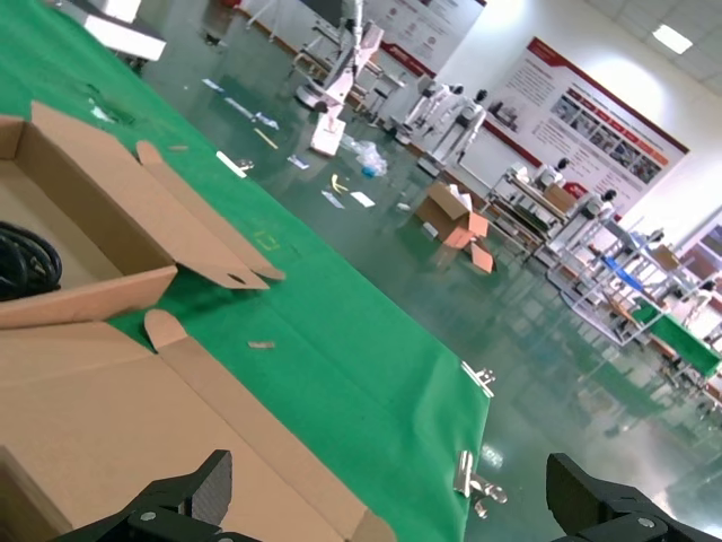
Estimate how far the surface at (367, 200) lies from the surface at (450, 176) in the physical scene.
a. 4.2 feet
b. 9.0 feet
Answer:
b. 9.0 feet
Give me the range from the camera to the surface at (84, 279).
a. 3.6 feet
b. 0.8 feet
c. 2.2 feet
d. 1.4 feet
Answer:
d. 1.4 feet
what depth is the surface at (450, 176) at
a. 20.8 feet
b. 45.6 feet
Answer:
a. 20.8 feet
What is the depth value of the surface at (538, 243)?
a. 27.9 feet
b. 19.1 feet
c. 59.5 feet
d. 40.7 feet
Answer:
b. 19.1 feet
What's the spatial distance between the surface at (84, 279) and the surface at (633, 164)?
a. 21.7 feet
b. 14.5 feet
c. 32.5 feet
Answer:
a. 21.7 feet
